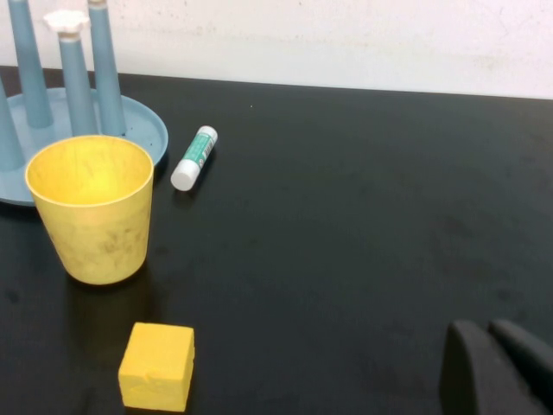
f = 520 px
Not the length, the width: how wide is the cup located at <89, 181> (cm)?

To grasp the cup located at <89, 181>, the gripper must open about 7.3 centimeters.

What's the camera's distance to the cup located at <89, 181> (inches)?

The depth of the cup located at <89, 181> is 15.1 inches.

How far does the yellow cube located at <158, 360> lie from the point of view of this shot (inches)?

The yellow cube located at <158, 360> is at a depth of 11.5 inches.

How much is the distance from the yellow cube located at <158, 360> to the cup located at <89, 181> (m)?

The estimated distance from the cup located at <89, 181> to the yellow cube located at <158, 360> is 0.157 meters.

